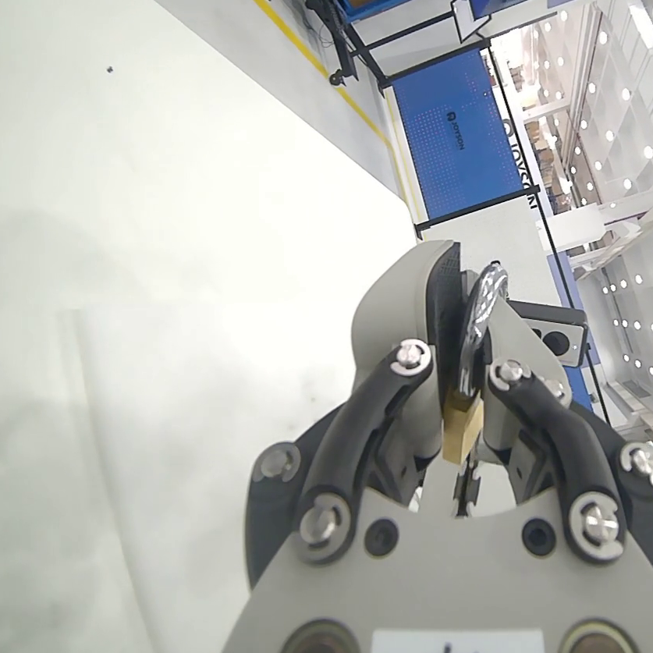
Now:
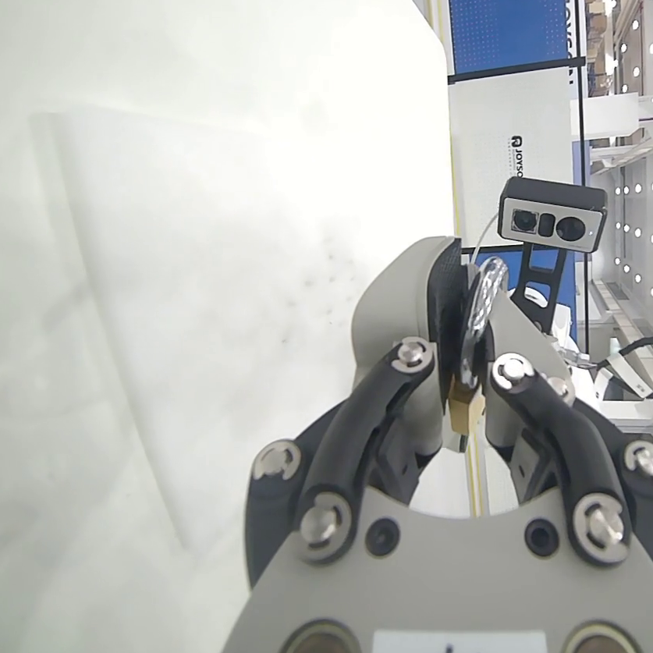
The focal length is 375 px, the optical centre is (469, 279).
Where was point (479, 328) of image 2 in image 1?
moved
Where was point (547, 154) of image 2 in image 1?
[527, 270]
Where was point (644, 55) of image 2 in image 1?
[592, 171]
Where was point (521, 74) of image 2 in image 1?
[488, 209]
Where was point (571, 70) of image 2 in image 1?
[530, 197]
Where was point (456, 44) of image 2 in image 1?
[426, 196]
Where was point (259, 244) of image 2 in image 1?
[242, 396]
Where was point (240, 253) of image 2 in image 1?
[225, 406]
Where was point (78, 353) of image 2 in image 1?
[79, 508]
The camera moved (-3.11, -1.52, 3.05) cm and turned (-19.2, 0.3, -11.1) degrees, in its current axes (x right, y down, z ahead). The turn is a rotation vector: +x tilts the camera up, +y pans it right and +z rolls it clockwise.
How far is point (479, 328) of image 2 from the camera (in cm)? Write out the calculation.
In image 1: it moved, so can't triangulate
Depth ≈ 11.4 cm
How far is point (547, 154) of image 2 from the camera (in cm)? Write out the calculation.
In image 1: (527, 270)
Lens distortion: small
With the camera's turn undone = (527, 270) rotated by (19.2, -0.3, 11.1) degrees = (542, 151)
Disparity in x = 542 - 547 = -5 px, too small to triangulate
Depth ≈ 293.1 cm
